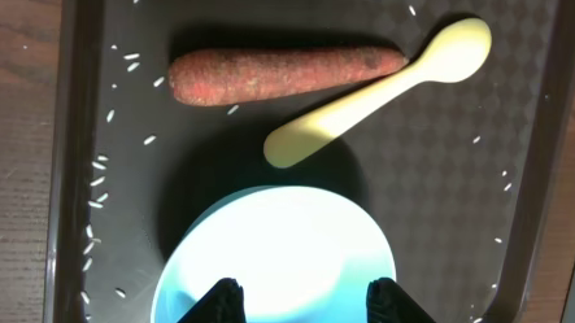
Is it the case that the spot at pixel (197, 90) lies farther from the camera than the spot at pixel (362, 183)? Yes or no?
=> No
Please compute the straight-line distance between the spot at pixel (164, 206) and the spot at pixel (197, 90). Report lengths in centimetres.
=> Roughly 6.8 cm
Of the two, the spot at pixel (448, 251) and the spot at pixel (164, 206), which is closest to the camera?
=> The spot at pixel (164, 206)
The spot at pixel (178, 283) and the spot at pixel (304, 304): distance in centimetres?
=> Roughly 7.7 cm
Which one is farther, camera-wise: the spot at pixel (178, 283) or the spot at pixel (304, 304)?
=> The spot at pixel (304, 304)
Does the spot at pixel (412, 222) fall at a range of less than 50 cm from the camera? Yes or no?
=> Yes
